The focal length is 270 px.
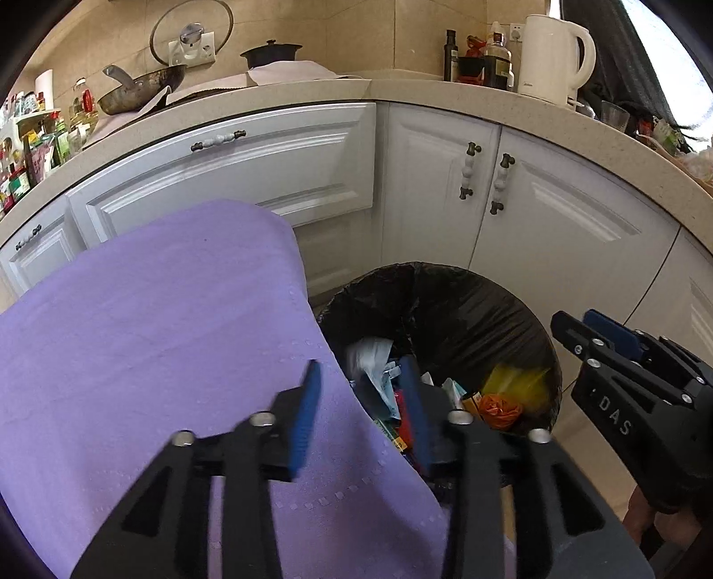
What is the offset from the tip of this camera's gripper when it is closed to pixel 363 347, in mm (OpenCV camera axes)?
(4, 27, 214)

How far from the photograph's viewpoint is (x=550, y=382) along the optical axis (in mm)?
229

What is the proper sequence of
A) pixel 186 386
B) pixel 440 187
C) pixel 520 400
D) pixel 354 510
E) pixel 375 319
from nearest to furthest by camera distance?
pixel 354 510
pixel 186 386
pixel 520 400
pixel 375 319
pixel 440 187

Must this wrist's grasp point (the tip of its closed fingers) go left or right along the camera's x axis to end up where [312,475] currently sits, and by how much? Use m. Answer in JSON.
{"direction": "left", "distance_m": 0.023}

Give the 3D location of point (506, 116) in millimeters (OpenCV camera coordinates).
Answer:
(234, -293, 317)

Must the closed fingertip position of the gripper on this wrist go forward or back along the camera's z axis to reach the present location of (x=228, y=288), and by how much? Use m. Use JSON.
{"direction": "forward", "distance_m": 0.075}

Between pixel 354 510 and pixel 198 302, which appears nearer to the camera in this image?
pixel 354 510

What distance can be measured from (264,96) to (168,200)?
12.30 inches

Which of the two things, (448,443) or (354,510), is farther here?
(354,510)

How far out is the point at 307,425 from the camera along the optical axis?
0.087 metres

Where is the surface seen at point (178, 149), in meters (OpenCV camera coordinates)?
(-0.374, -0.307, 0.405)

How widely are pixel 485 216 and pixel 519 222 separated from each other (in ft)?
0.268

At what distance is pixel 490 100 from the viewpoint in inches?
12.75

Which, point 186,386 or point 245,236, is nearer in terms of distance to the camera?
point 186,386

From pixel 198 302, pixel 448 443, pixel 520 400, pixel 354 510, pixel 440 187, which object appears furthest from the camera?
pixel 440 187

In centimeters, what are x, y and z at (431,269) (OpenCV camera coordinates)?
(9.2, -3.8, 34.5)

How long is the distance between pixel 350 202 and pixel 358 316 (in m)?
0.490

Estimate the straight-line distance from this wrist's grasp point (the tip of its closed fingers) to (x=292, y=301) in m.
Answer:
0.088

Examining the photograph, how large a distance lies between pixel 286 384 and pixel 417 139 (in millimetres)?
608

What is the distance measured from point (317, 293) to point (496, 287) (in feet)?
2.321

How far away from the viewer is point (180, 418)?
4.90 inches

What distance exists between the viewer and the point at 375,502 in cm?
10.0

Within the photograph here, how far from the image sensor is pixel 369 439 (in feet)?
0.410

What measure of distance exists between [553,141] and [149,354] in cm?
52.6

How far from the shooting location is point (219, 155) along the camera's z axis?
0.469 metres

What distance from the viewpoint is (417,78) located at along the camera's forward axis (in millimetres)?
644

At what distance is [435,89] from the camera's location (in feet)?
1.331
